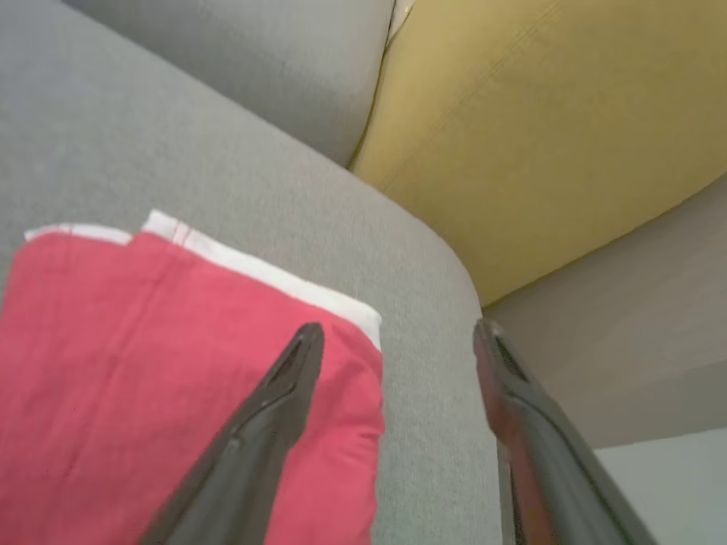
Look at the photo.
Given pixel (134,35) and pixel (188,160), the farther one from the lens is pixel (134,35).
In the depth comparison of the cushion @ (550,113) and pixel (558,196), the closer one is the cushion @ (550,113).
The depth of pixel (458,50) is three hundred ninety millimetres.
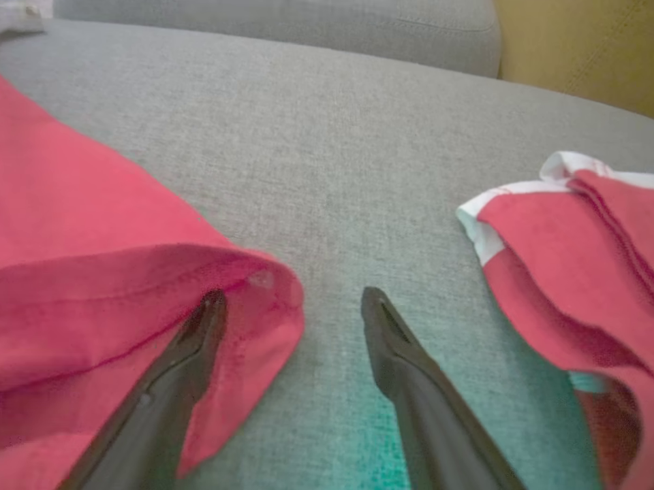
Given the rolled hem @ (233,272) and pixel (447,205), the farther one from the lens is pixel (447,205).
In the depth comparison of pixel (195,335) and pixel (426,282), the closer one is pixel (195,335).
The depth of pixel (140,101) is one hundred sixty-one millimetres.
